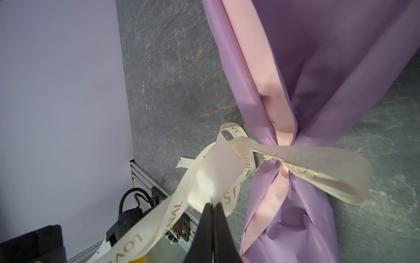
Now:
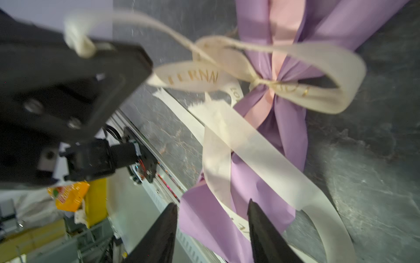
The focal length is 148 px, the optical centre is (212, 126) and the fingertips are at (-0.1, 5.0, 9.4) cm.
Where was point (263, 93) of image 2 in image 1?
[278, 169]
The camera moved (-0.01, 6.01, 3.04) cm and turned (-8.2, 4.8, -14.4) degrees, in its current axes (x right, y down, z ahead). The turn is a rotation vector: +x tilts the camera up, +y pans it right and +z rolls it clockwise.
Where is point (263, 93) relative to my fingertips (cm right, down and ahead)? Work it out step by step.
In image 1: (278, 169)
Lens distortion: small, but non-square pixels can throw off triangulation
Estimated depth ~ 13.1 cm
Right of the camera ~ 4.6 cm
Down from the camera ~ -2.7 cm
From the fingertips = (right, down, depth) - fingertips = (4.6, -2.7, 13.1) - (-0.1, 5.0, 9.4) = (4.7, -7.7, 3.7) cm
Between the fingers? no
